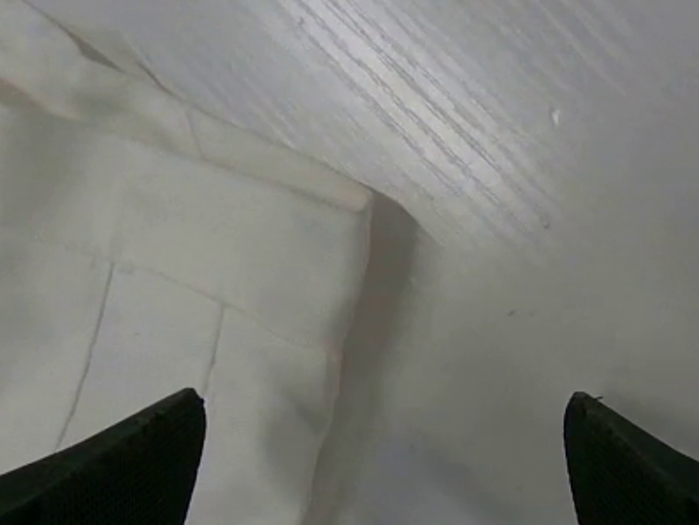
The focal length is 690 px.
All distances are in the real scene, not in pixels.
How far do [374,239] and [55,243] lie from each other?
0.096 m

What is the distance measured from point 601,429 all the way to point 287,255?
91 mm

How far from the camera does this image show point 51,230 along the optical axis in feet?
0.671

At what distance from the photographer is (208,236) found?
186 mm

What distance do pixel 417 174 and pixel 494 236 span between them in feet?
0.077

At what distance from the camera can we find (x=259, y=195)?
7.05 inches

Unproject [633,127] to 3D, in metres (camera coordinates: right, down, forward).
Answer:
(0.061, -0.029, 0.146)

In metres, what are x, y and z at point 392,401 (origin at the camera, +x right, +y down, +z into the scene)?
(0.011, 0.035, 0.171)

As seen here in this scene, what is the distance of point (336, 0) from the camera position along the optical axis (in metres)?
0.169

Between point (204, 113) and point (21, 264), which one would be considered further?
point (21, 264)

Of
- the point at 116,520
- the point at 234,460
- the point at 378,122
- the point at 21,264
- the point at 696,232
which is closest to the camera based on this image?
the point at 116,520

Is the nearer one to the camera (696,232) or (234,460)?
(696,232)

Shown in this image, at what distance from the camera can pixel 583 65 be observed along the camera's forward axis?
14.9cm

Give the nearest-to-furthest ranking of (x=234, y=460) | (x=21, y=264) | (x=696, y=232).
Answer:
(x=696, y=232) < (x=234, y=460) < (x=21, y=264)

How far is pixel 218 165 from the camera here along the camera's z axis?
183mm

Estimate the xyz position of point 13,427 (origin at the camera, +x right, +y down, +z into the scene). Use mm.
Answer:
(-103, 51, 216)

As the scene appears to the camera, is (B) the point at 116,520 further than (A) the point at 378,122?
No

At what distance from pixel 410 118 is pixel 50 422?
5.52 inches

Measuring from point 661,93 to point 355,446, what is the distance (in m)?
0.110

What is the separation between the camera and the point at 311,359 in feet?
0.584

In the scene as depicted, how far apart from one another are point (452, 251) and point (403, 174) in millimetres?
22

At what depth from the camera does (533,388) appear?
0.517ft

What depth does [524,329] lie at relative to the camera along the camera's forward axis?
158mm
